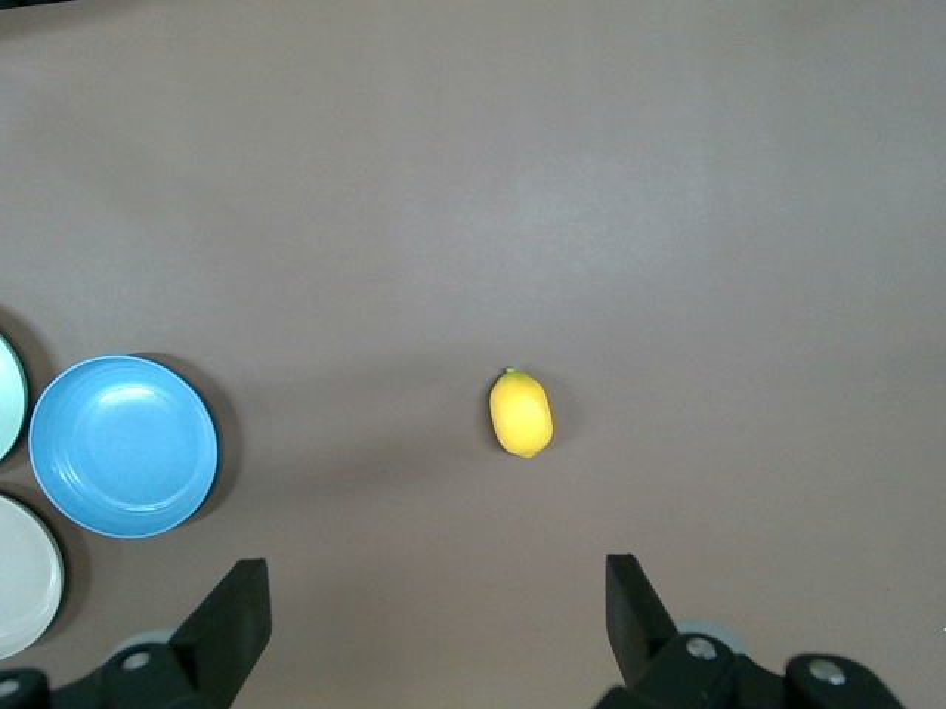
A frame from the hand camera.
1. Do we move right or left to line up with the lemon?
Relative to the gripper, the lemon is on the right.
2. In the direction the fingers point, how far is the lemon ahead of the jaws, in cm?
The forward distance from the fingertips along the tool axis to the lemon is 38.1 cm.
